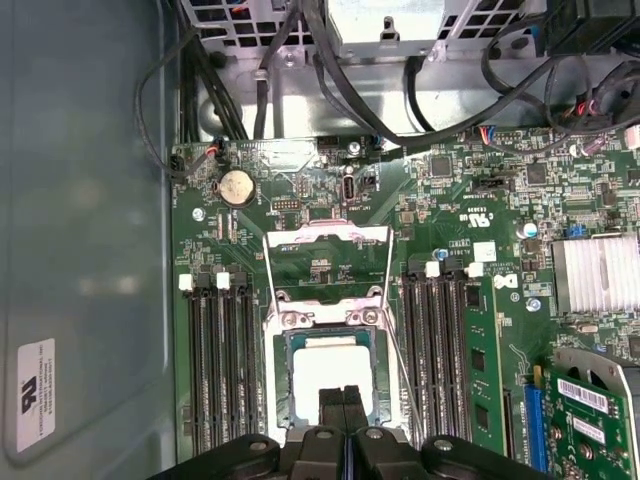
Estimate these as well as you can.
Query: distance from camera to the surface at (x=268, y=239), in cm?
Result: around 23.1 cm
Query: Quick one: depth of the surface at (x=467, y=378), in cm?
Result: around 22.3 cm
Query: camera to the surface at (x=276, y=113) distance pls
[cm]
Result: around 25.8 cm
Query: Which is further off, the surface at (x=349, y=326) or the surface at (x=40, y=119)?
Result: the surface at (x=349, y=326)
